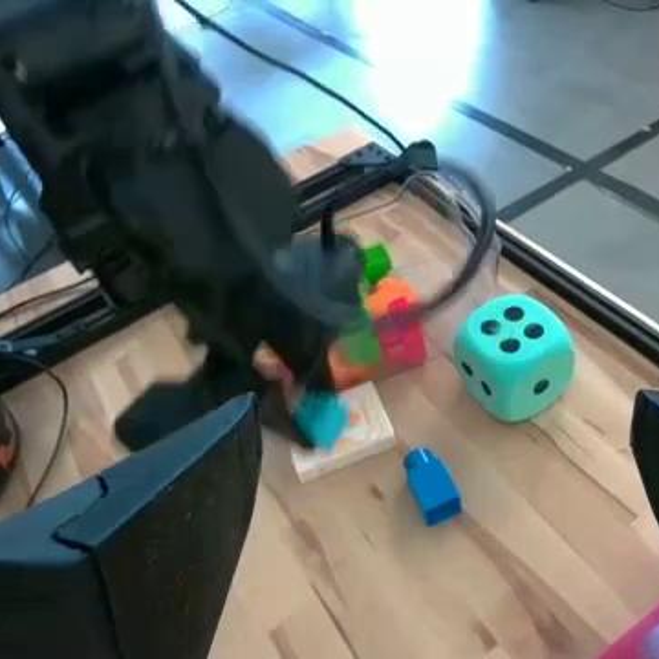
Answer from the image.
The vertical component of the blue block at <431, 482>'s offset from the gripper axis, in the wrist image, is two hundred twenty-nine millimetres down.
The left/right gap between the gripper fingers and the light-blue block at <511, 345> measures seventy-eight millimetres right.
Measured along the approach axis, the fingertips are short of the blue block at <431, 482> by three hundred five millimetres.
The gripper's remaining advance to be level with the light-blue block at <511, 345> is three hundred sixty-eight millimetres.
